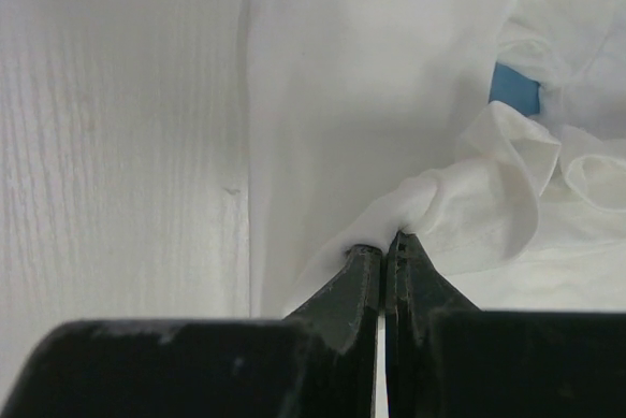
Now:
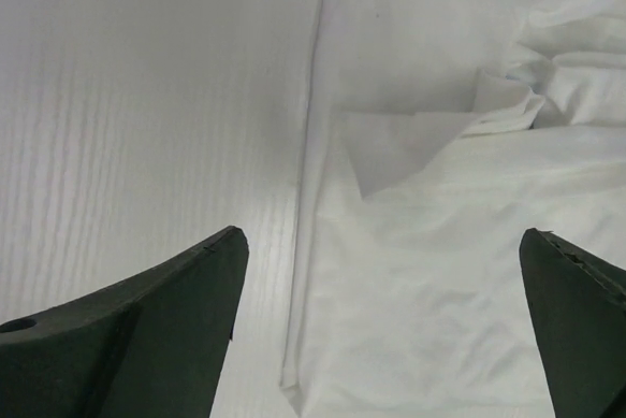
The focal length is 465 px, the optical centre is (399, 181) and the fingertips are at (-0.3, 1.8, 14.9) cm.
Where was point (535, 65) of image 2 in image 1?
[532, 46]
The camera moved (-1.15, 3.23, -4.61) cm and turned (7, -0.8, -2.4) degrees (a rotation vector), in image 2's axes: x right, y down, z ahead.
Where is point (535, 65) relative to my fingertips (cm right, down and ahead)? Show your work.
In image 1: (532, 46)
Lens distortion: small
Corrected for the turn = (532, 46) rotated by (-7, 0.8, 2.4) degrees = (540, 111)
Disparity in y = 111 - 65 = 46 px
Pixels from centre = 111 - 181 = -70 px
Depth = (focal length × move down - pixels from centre × move ahead) / disparity = (465 × 3.23 - (-70) × (-4.61)) / 46 = (1501.95 - 322.7) / 46 = 1179.25 / 46 = 25.6 cm
Right of the camera = (x - centre x) × depth / focal length = (535 - 399) × 25.6 / 465 = 7.5 cm
Down from the camera = (y - centre y) × depth / focal length = (65 - 181) × 25.6 / 465 = -6.4 cm
Offset = (right, down, depth) - fingertips = (7.5, -6.4, 25.6) - (-0.3, 1.8, 14.9) = (7.8, -8.2, 10.7) cm
Between the fingers? no
